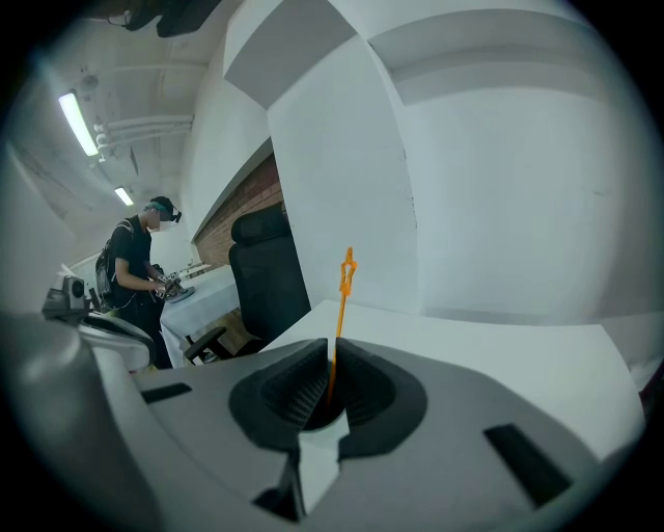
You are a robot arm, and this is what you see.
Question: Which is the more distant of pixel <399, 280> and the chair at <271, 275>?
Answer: Ranking pixel <399, 280> and the chair at <271, 275> by depth, the farther comes out as the chair at <271, 275>.

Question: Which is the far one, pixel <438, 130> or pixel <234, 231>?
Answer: Ranking pixel <438, 130> and pixel <234, 231> by depth, the farther comes out as pixel <234, 231>.

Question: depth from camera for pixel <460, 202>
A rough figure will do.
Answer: Pixel <460, 202> is at a depth of 34 cm.

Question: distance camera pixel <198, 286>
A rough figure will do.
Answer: The distance between the camera and pixel <198, 286> comes out to 107 cm.

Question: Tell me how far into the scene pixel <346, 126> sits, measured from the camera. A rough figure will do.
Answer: From the lens, pixel <346, 126> is about 29 cm away.

